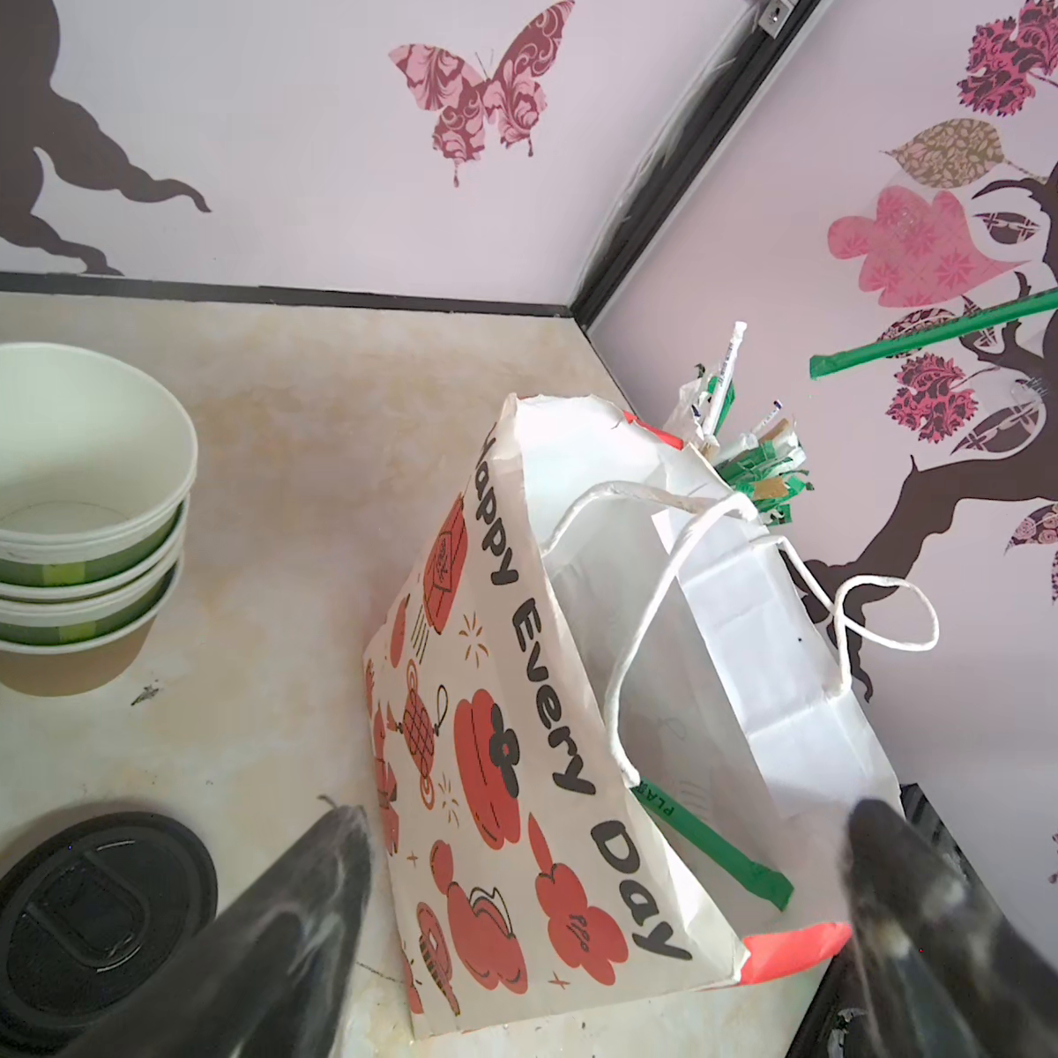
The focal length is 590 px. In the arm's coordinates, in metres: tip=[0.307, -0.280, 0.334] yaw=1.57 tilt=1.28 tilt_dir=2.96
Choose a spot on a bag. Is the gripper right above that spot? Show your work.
Bag: at (561, 909)
Where the gripper would land: (244, 1028)
Gap right in the picture ≈ 0.062 m
Gap up in the picture ≈ 0.018 m
Picture right, in the arm's axes = (cos(yaw), sin(yaw)) = (cos(1.57), sin(1.57)) = (0.001, 1.000)
Picture up, in the arm's axes = (-sin(yaw), cos(yaw)) = (-1.000, 0.001)
Move = gap right · picture right + gap up · picture up = 0.062 · (0.001, 1.000) + 0.018 · (-1.000, 0.001) = (-0.018, 0.062) m
New position = tip + move = (0.307, -0.280) + (-0.018, 0.062) = (0.289, -0.218) m
Distance to move = √((-0.018)² + 0.062²) = 0.065 m
Lined up (within 0.02 m)? 0.065 ≥ 0.02, so no
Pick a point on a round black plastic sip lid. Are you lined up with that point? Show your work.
Round black plastic sip lid: at (102, 901)
Where the gripper would land: (244, 1028)
Gap right in the picture ≈ -0.077 m
Gap up in the picture ≈ 0.036 m
Picture right, in the arm's axes = (cos(yaw), sin(yaw)) = (cos(1.57), sin(1.57)) = (0.001, 1.000)
Picture up, in the arm's axes = (-sin(yaw), cos(yaw)) = (-1.000, 0.001)
Move = gap right · picture right + gap up · picture up = -0.077 · (0.001, 1.000) + 0.036 · (-1.000, 0.001) = (-0.036, -0.077) m
New position = tip + move = (0.307, -0.280) + (-0.036, -0.077) = (0.271, -0.357) m
Distance to move = √((-0.036)² + (-0.077)²) = 0.085 m
Lined up (within 0.02 m)? 0.085 ≥ 0.02, so no
